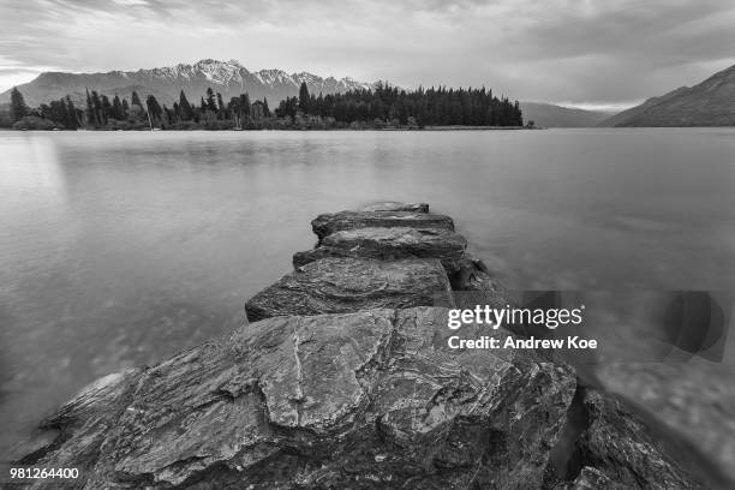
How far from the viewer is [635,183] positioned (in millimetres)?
39000

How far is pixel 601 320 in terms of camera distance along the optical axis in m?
13.1

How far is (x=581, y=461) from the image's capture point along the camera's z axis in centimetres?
751

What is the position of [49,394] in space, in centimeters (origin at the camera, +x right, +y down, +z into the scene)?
(-799, 376, 934)

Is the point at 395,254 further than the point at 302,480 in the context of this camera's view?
Yes

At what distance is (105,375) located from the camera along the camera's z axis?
10.0m

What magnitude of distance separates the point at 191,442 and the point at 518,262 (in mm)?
16733

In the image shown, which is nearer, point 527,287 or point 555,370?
point 555,370

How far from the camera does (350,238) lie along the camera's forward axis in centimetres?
1405

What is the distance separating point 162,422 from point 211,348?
5.63 ft

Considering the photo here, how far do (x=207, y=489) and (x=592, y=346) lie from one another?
1106 centimetres

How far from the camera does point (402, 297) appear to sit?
10320mm

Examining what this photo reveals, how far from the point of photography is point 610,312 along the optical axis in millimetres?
13500

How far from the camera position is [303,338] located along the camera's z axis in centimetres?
666

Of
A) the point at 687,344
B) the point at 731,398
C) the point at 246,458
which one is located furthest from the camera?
the point at 687,344

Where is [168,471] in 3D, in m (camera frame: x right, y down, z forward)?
(-2.60, 2.96, 4.85)

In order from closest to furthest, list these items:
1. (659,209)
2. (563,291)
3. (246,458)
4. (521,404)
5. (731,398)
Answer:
(246,458) < (521,404) < (731,398) < (563,291) < (659,209)

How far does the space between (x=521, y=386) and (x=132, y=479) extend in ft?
19.5

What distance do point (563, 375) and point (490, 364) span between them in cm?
229

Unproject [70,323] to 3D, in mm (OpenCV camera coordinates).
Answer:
(-9903, 2621, 12359)

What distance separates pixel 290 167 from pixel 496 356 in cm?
5163

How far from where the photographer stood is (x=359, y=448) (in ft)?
17.0

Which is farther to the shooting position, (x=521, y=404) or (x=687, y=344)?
(x=687, y=344)
